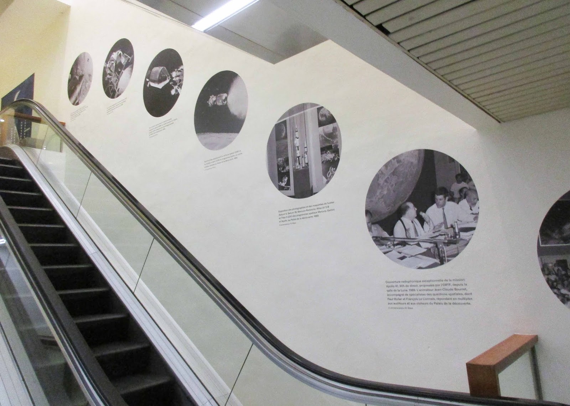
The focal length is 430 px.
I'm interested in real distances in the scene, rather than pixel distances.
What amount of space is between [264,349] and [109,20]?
717 cm

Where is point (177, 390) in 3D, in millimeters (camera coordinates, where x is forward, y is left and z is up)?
(3318, 831, -1450)

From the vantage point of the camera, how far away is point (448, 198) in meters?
3.43

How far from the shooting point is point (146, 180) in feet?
20.6

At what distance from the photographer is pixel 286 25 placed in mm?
3184

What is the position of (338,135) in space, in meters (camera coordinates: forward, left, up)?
(4.17, -0.52, 0.66)

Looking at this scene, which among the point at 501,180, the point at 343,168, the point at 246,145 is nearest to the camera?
the point at 501,180

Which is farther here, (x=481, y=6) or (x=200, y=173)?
(x=200, y=173)

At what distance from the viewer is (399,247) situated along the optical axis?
3631 mm

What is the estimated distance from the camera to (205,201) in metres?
5.39

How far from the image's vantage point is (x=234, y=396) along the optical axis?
3.24 m

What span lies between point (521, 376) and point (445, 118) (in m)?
1.98

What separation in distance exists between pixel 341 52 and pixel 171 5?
2008 millimetres

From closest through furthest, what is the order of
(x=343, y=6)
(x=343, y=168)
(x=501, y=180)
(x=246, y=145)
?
(x=343, y=6)
(x=501, y=180)
(x=343, y=168)
(x=246, y=145)

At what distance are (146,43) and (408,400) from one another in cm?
639

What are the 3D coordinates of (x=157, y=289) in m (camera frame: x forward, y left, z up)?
(3.99, 1.19, -0.81)

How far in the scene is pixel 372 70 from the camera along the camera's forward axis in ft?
13.0

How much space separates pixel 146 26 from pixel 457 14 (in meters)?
6.09

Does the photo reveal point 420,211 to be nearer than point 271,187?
Yes

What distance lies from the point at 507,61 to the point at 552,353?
1952 mm

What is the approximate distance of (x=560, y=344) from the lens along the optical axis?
2850 mm

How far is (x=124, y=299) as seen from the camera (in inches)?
157

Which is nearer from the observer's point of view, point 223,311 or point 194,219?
point 223,311
